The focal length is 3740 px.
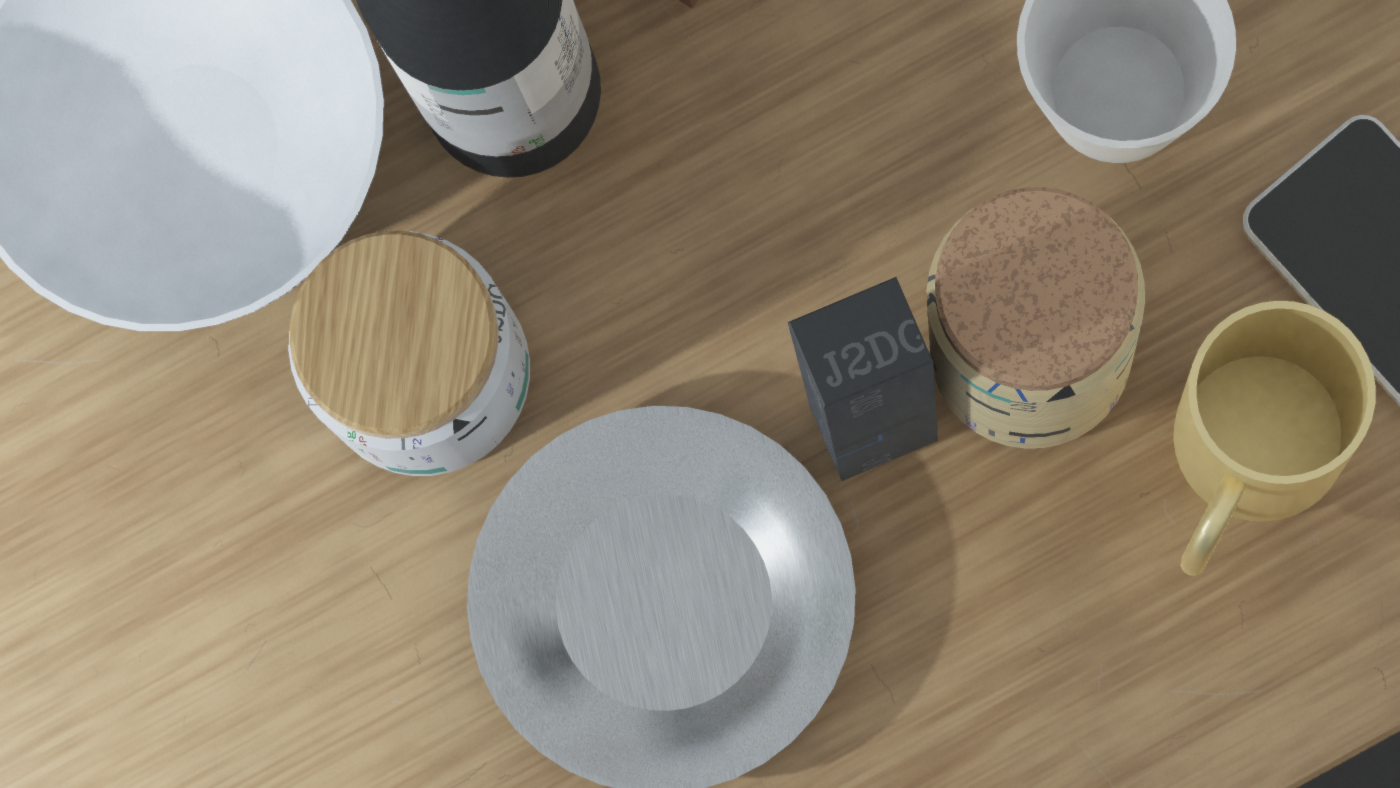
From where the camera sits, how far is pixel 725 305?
1.565 meters

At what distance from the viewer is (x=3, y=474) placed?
1.575 metres

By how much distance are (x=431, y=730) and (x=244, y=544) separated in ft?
0.366

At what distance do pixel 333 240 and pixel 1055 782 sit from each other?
1.207 feet

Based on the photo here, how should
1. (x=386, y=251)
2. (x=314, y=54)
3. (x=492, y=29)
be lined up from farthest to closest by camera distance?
1. (x=314, y=54)
2. (x=386, y=251)
3. (x=492, y=29)

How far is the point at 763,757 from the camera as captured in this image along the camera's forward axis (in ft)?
4.961

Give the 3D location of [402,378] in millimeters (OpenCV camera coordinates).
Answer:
(-117, -6, 1470)

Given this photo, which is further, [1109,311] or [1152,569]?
[1152,569]

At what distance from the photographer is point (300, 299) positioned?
1.479 metres

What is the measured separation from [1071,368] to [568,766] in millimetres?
275

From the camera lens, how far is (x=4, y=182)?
5.130 feet

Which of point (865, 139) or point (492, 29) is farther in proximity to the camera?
point (865, 139)

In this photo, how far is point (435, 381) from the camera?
57.85 inches

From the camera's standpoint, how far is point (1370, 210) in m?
1.543

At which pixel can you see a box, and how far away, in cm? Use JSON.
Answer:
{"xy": [867, 378], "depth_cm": 136.3}

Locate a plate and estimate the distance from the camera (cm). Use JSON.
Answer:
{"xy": [661, 599], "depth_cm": 154.2}

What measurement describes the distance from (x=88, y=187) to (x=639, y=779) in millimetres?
346

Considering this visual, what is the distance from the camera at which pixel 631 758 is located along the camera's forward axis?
59.88 inches

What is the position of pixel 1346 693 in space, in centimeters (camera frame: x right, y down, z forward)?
(26.3, 12.2, 151.9)
